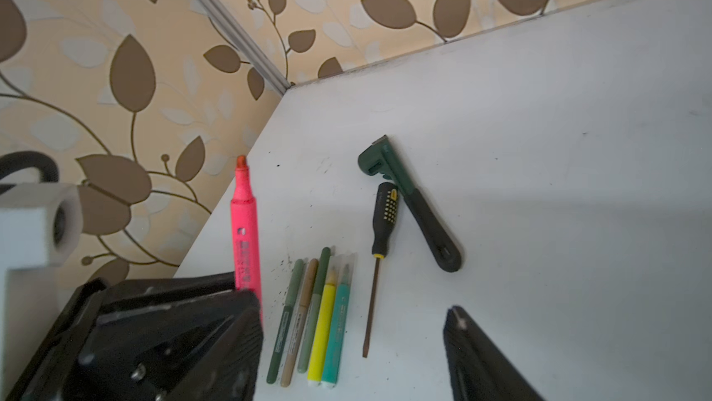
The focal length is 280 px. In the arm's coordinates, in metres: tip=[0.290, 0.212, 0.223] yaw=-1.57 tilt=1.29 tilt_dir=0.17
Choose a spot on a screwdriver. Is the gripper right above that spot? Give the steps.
Screwdriver: at (385, 208)
Where the gripper would land: (486, 398)
Gap right in the picture ≈ -0.057 m
Gap up in the picture ≈ 0.180 m
Picture right, in the arm's axes = (cos(yaw), sin(yaw)) = (cos(-1.57), sin(-1.57)) = (0.001, -1.000)
Picture up, in the arm's axes = (-sin(yaw), cos(yaw)) = (1.000, 0.001)
Move = gap right · picture right + gap up · picture up = -0.057 · (0.001, -1.000) + 0.180 · (1.000, 0.001) = (0.180, 0.057) m
New position = tip + move = (0.290, 0.212) + (0.180, 0.057) = (0.470, 0.269) m
Distance to move = √(0.180² + 0.057²) = 0.189 m
Lined up (within 0.02 m)? 0.189 ≥ 0.02, so no
